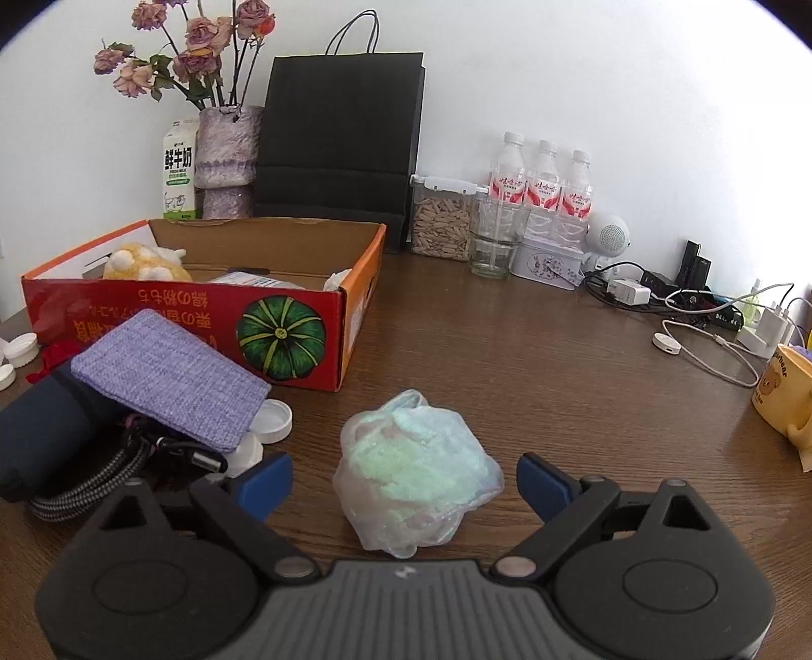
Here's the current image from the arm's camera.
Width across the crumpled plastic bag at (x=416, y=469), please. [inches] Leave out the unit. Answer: 2.5
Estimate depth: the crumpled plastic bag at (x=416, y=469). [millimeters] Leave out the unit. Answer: 135
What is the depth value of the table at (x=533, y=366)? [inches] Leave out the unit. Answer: 12.5
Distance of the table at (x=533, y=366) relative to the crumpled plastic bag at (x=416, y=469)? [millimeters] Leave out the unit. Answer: 215
